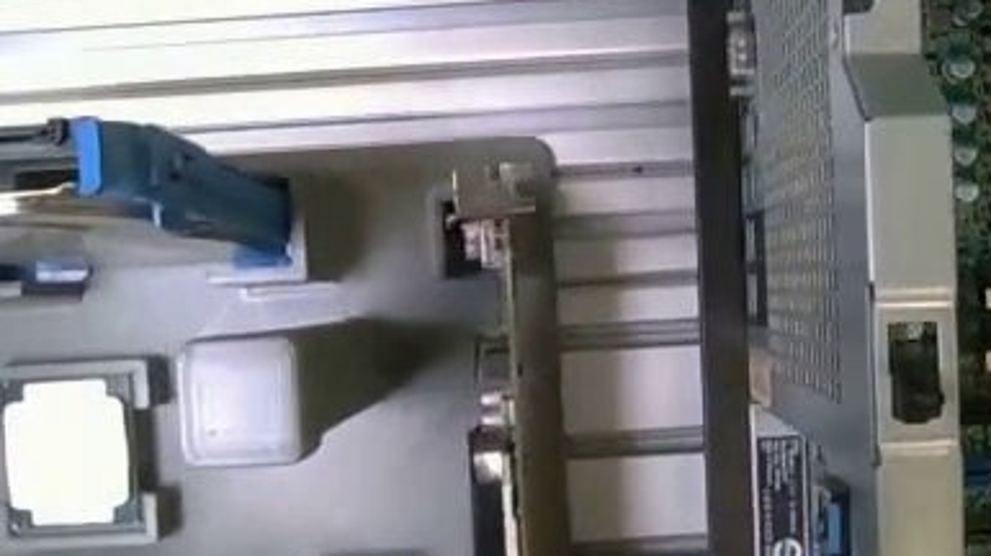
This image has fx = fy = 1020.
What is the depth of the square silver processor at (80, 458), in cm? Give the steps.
Physical span ≈ 6.4 cm
Edges: (77, 360), (83, 543)
Span in the image = √((83 - 77)² + (543 - 360)²) = 183 px
Depth = focal length · physical span / span in the image = 1020 · 6.4 / 183 = 35.7 cm
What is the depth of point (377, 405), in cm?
36.2
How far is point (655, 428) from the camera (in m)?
0.370
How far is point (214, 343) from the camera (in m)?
0.226
